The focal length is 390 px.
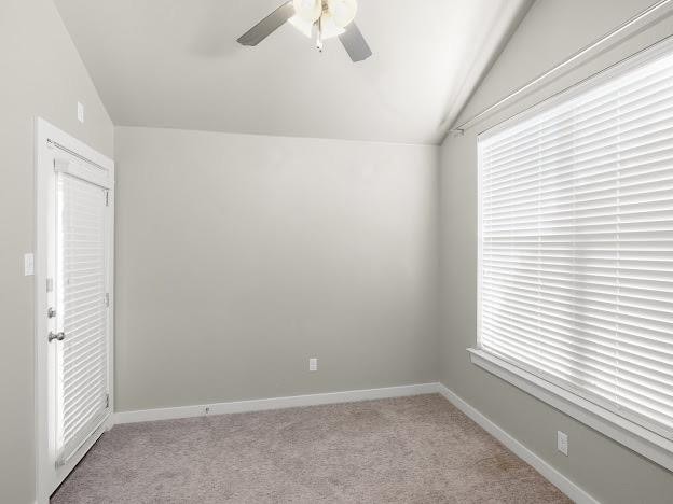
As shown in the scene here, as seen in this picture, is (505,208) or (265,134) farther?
(265,134)

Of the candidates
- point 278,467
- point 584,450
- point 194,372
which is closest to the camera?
point 584,450

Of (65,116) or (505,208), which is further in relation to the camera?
(505,208)

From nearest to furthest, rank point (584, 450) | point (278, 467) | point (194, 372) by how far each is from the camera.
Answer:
point (584, 450), point (278, 467), point (194, 372)

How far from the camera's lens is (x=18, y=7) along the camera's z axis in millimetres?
1864

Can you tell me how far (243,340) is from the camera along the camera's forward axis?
10.9 ft

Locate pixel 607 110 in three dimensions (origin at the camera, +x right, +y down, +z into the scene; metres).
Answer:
(1.36, -0.71, 1.95)

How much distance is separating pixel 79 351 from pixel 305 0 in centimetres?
242

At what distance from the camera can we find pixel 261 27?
1.82 metres

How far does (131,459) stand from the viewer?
2572mm

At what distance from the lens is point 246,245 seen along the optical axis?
10.9 feet

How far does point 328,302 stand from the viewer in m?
3.49

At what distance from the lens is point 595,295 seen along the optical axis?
2021 mm

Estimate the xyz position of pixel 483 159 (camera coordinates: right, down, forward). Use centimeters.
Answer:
(114, -72, 301)

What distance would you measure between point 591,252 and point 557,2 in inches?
57.5

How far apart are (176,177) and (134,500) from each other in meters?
2.24

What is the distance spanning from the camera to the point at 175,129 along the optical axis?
3.16m

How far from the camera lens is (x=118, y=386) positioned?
309 centimetres

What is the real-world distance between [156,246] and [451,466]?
2.69 metres

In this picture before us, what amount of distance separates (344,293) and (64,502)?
7.63 feet

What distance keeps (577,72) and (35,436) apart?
11.2 ft

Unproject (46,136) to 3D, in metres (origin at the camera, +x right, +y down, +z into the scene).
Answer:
(-1.53, -0.61, 2.05)

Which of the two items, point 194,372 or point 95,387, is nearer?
point 95,387
